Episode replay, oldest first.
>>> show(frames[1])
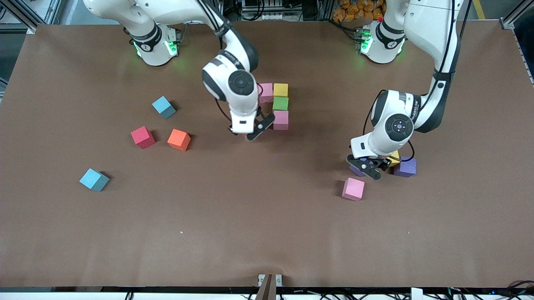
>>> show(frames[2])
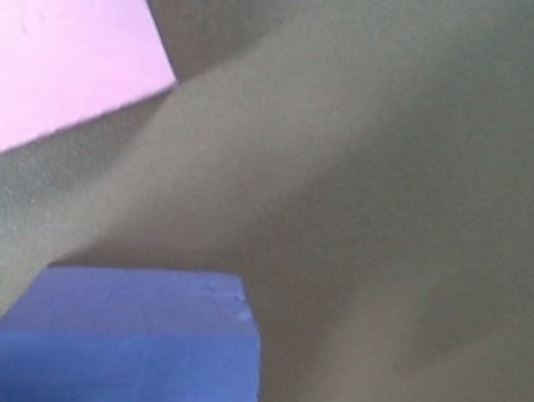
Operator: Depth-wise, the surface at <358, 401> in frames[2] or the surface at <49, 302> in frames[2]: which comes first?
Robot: The surface at <49, 302> in frames[2]
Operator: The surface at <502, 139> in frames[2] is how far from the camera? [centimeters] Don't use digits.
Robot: Twenty centimetres
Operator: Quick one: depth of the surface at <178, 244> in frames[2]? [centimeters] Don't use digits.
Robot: Twenty centimetres
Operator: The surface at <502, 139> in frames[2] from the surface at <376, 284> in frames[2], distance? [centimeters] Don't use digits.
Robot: Five centimetres
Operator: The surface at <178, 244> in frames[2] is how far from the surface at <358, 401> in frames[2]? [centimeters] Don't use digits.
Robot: Eight centimetres
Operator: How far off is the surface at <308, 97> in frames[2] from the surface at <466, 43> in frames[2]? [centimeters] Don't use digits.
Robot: Five centimetres
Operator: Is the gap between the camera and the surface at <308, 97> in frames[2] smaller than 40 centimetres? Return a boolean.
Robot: True
